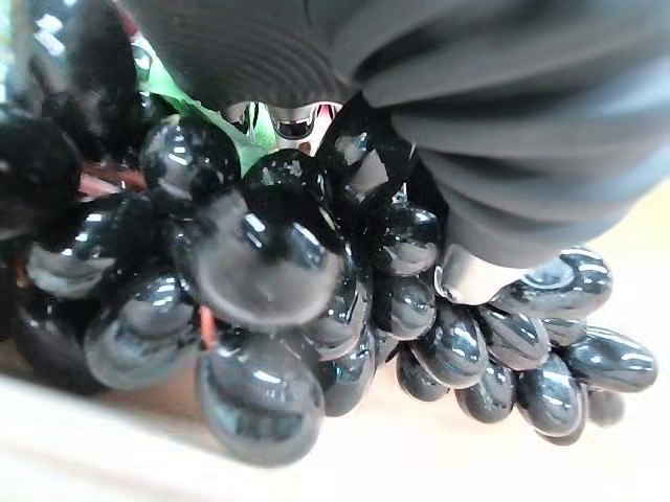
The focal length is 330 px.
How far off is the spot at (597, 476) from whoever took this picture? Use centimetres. 13 cm
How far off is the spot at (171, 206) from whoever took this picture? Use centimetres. 7 cm
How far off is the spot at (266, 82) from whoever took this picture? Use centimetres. 8 cm
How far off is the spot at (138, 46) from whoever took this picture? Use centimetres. 9 cm
